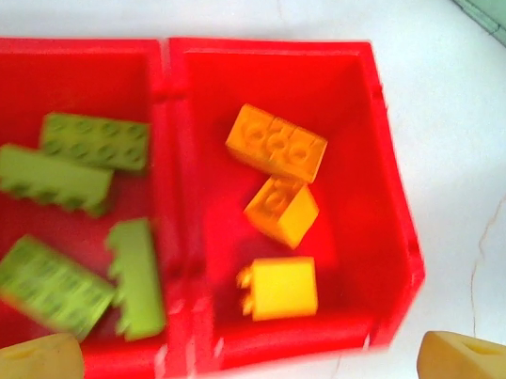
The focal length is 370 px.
Query: If we drive the gripper forward 0.057 m, do the fingertips go past the point where they'd be even with the red tray at (393,225)?
1) Yes
2) No
Result: 2
Query: Determine whether the red tray at (393,225) must move left or right to become horizontally centred in the image.
1) left
2) right
Result: 1
